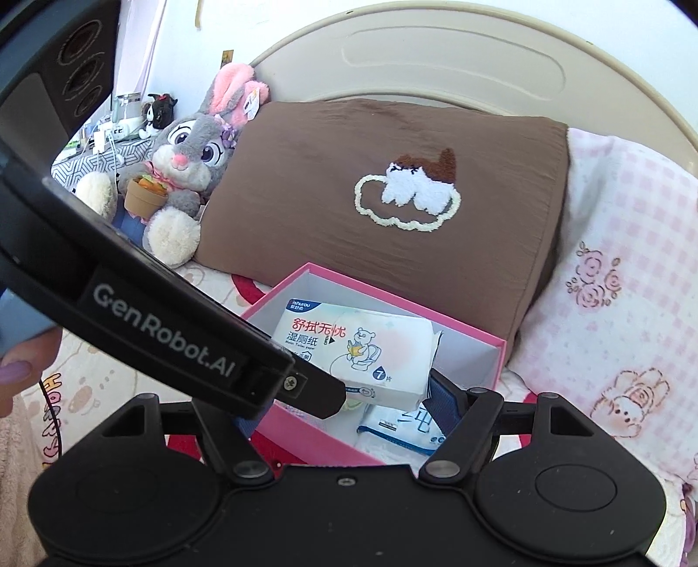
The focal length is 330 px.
If a tracker's offset is estimated x minus true x (rightward positive), and it put the estimate on the small white packet at (381, 355) when the truth was the grey bunny plush, is the offset positive or negative?
Answer: positive
Looking at this photo, which side of the small white packet at (381, 355) holds the grey bunny plush, right or left?
Answer: left
If someone blew on the pink box at (469, 355) from the side facing away from the middle of the photo, which way would it drift in the image, right or left?
Answer: left
A puck slides from the pink box at (469, 355) horizontally toward the left border of the image. Will it go over the image's central vertical line?
Answer: yes
